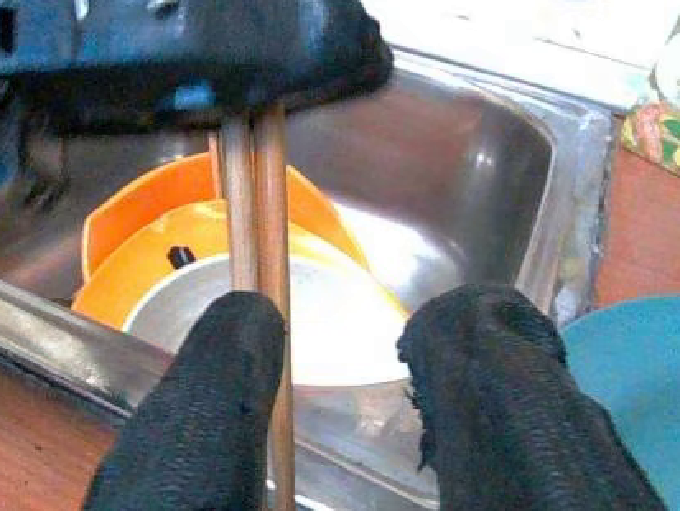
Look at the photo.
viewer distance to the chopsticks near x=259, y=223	15 cm
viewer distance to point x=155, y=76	13 cm
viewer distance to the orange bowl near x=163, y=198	48 cm
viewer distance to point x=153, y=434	7 cm
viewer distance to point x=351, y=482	19 cm
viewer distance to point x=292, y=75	13 cm
